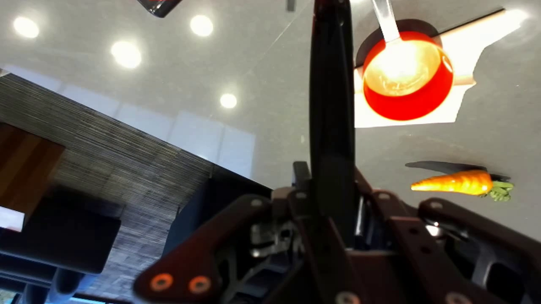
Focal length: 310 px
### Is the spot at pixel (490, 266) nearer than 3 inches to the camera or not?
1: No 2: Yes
1

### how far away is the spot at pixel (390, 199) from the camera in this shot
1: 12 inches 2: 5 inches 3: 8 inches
2

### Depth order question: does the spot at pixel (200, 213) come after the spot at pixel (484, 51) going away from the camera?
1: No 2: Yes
2

